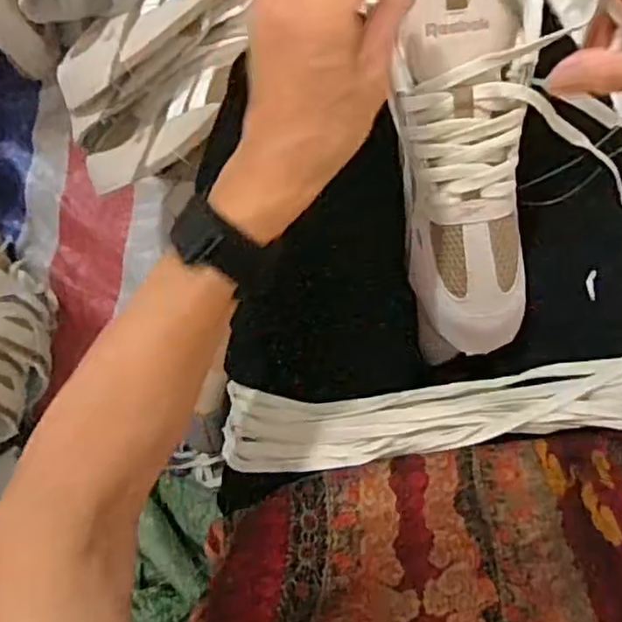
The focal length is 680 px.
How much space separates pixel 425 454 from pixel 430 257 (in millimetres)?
120

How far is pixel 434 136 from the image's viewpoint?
1.235 feet

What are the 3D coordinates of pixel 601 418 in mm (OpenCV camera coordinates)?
(177, 66, 401)

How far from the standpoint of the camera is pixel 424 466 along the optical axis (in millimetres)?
401

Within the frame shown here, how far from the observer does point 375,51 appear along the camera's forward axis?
312 mm

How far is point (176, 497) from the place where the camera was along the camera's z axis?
2.499ft

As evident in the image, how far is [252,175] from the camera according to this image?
31.3 centimetres

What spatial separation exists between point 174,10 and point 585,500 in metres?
0.45

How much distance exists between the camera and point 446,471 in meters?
0.40

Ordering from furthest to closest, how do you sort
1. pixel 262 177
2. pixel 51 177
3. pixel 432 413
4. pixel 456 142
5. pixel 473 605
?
pixel 51 177, pixel 432 413, pixel 456 142, pixel 262 177, pixel 473 605

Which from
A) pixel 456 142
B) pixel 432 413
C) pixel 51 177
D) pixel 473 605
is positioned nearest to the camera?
pixel 473 605

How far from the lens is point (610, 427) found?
40.0 centimetres

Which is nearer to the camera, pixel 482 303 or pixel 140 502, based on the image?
pixel 140 502

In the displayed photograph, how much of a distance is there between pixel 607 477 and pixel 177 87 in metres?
0.44

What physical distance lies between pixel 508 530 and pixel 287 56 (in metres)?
0.26

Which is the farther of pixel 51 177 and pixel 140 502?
pixel 51 177

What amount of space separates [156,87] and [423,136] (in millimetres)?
281

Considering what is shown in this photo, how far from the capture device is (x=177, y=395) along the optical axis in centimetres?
32.2

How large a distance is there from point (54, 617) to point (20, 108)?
0.61m

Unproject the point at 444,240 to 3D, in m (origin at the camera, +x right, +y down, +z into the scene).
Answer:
(0.080, -0.042, 0.400)

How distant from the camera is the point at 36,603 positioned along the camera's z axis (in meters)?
0.28

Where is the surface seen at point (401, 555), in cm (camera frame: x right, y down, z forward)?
(4.7, 12.7, 34.8)

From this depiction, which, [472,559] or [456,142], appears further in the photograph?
[456,142]
